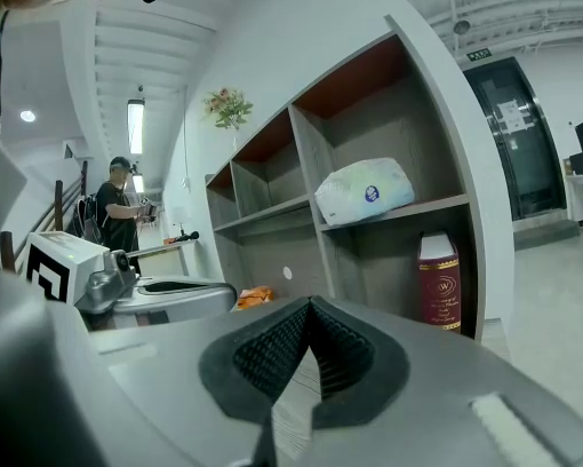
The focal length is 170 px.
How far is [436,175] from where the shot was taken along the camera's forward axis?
0.822 feet

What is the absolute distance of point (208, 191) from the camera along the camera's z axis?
786 mm

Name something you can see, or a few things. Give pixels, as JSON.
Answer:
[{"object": "person", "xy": [118, 202]}]

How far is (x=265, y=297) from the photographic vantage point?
23.56 inches

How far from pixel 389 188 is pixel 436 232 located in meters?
0.138

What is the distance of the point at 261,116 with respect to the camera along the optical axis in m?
0.575

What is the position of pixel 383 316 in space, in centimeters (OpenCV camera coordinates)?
(4.7, 4.5, 7.9)

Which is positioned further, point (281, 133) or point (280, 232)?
point (280, 232)

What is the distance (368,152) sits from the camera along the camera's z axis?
0.339 m

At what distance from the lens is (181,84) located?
1398 millimetres

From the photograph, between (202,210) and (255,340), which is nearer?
(255,340)

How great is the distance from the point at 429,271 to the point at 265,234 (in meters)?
0.607

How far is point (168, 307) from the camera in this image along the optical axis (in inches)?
4.54

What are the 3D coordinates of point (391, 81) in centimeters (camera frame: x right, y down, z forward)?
(20.5, -32.0, 24.6)

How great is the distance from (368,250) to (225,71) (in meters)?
1.214

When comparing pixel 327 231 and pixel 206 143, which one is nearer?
pixel 327 231

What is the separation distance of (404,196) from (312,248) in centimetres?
34.0

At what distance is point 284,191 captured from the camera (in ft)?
1.890
